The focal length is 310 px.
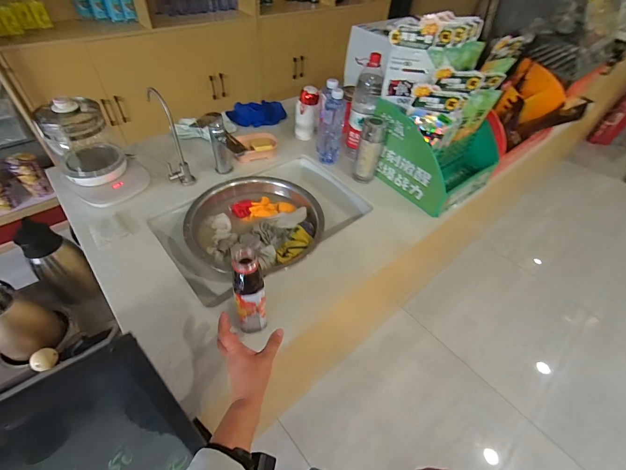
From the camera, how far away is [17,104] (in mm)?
1366

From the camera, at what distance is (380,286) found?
166.7 centimetres

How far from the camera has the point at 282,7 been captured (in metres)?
2.204

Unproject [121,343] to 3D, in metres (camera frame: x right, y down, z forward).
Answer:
(-0.216, 0.123, 0.345)

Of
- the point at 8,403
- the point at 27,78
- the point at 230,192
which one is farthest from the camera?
the point at 27,78

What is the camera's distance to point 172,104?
1840 mm

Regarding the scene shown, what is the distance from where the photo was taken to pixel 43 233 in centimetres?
82.0

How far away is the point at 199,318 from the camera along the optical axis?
619 millimetres

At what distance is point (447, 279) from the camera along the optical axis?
1697mm

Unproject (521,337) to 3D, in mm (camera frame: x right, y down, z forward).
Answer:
(1128, 552, 1650)

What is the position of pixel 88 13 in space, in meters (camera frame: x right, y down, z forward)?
(-1.101, -1.085, 1.496)

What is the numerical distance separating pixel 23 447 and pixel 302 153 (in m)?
0.926

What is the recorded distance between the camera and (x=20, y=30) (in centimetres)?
130.7

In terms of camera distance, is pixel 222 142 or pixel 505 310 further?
pixel 505 310

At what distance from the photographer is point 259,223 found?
83.8 cm

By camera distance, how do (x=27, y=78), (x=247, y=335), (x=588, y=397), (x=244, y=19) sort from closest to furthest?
(x=247, y=335), (x=27, y=78), (x=588, y=397), (x=244, y=19)

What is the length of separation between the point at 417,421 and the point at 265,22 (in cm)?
225.9

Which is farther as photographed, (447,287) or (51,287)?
(447,287)

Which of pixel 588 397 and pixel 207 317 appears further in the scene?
pixel 588 397

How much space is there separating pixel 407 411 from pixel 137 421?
1131mm

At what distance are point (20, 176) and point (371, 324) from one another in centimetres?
193.7

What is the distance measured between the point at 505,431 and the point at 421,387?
335 millimetres

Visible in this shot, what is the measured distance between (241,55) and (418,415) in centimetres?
208.4
